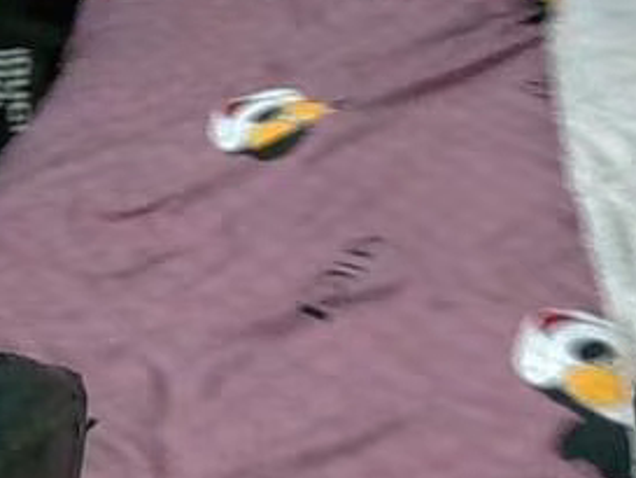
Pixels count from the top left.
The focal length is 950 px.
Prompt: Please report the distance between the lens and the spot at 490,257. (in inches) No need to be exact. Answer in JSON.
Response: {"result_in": 24}

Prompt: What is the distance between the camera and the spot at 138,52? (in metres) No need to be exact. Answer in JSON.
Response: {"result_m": 0.85}

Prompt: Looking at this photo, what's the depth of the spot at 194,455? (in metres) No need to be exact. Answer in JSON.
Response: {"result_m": 0.48}

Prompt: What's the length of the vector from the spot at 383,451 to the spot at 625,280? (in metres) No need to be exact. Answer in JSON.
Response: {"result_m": 0.24}

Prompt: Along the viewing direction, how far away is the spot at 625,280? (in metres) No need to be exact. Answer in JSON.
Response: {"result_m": 0.62}

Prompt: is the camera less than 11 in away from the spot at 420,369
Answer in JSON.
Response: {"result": false}

